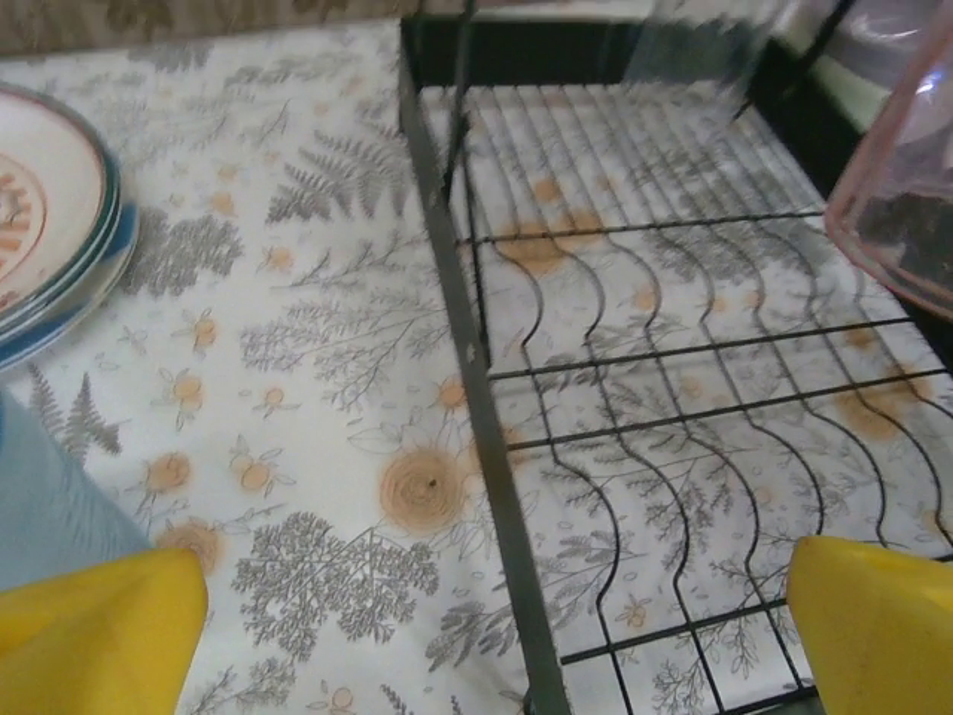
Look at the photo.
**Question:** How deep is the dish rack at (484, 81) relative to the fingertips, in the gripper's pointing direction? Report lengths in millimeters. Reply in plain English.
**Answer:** Along the tool axis, the dish rack at (484, 81) sits beyond the tool tip by 383 millimeters.

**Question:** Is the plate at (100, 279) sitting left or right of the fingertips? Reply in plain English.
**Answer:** Compared with the jaws, the plate at (100, 279) is off to the left.

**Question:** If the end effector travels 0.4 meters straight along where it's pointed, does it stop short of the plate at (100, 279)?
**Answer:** No

